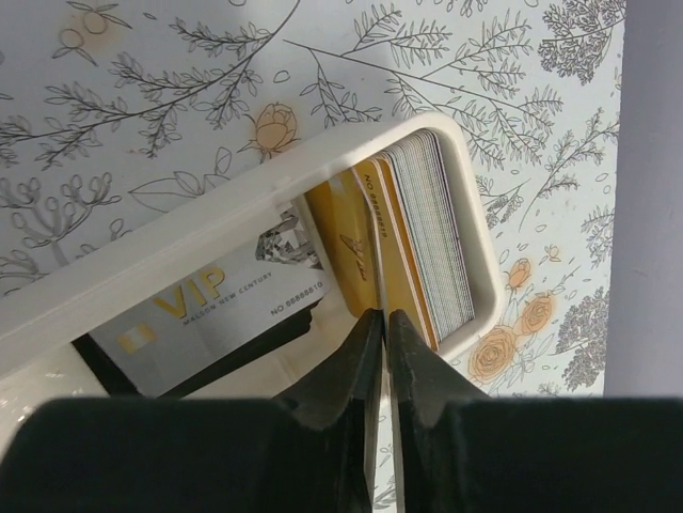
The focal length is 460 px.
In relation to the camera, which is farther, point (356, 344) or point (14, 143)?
point (14, 143)

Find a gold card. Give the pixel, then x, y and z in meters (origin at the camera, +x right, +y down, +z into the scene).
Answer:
(349, 241), at (0.003, -0.006, 0.177)

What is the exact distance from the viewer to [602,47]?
245 millimetres

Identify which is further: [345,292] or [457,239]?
[345,292]

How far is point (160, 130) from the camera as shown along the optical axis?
176 mm

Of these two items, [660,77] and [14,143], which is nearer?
[14,143]

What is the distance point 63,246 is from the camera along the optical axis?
17.5 cm

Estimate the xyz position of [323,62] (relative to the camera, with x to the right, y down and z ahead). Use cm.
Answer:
(-0.7, -7.9, 19.0)

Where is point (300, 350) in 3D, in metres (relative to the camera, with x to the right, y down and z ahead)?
(-0.019, 0.044, 0.220)

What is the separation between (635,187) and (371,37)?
21.2 centimetres

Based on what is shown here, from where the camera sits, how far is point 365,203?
0.16m

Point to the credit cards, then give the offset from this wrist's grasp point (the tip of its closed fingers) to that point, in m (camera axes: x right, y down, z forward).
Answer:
(433, 230), offset (0.019, -0.029, 0.017)

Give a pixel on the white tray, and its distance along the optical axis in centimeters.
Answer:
[197,230], 13.6 centimeters

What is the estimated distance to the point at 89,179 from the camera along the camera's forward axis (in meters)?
0.17

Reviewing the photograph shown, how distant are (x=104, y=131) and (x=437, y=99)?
0.14 metres

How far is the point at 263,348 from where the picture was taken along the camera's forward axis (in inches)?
8.14

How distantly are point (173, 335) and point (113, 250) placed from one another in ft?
0.13

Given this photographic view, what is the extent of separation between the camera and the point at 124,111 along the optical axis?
0.17m

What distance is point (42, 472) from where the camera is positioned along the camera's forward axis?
33 mm

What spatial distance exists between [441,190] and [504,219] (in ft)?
0.36
